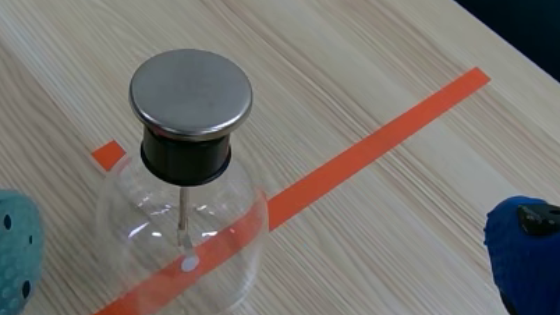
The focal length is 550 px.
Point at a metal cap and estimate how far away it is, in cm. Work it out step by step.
Location: (190, 94)
Edge pixels: (130, 95), (251, 95)
Apparent size = 251 - 130 = 121 px
Actual size: about 4.8 cm
Depth = focal length * actual size / apparent size = 550 * 4.8 / 121 = 21.8 cm
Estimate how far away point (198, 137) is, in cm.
21.2
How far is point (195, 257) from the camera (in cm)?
26.4
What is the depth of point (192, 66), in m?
0.23
